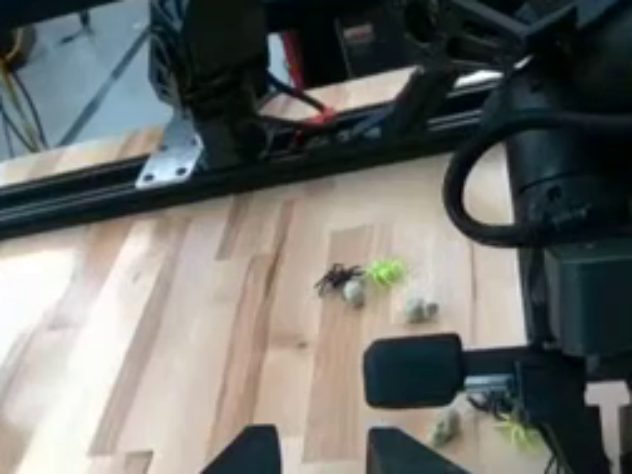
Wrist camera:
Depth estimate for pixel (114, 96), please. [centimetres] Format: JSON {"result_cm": 330.2}
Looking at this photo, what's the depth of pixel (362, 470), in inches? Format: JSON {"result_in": 15.4}
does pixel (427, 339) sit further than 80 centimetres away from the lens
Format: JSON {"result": false}
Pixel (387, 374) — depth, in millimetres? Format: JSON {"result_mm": 315}
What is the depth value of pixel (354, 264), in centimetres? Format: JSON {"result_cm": 54.2}
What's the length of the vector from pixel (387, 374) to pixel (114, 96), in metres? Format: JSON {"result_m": 3.166}
